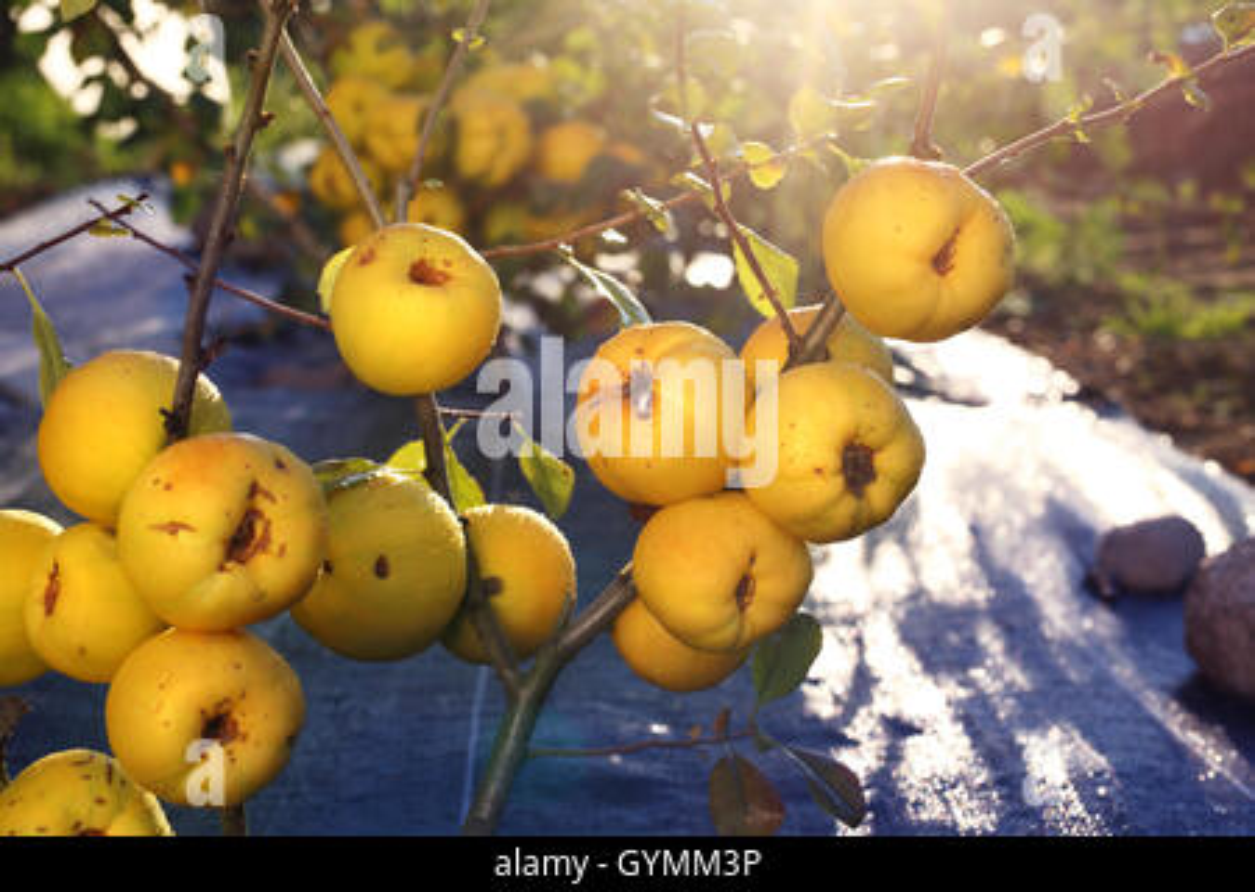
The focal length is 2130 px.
### Give your best guess for how wide the ripe yellow fruit at [221, 531] is. Use inches. Number only.
1.7

### Length of the cluster of yellow fruit at [812, 422] in inches? Number only.
5.0

### From where this photo was taken, how far away is the cluster of yellow fruit at [812, 422] in inches? Number only.
17.8

### What's the span of the gray rock at [1147, 558] along its longest direction in inches? Number only.
2.5

### depth from camera for the ripe yellow fruit at [221, 531]
Use inches. Number only.
17.1

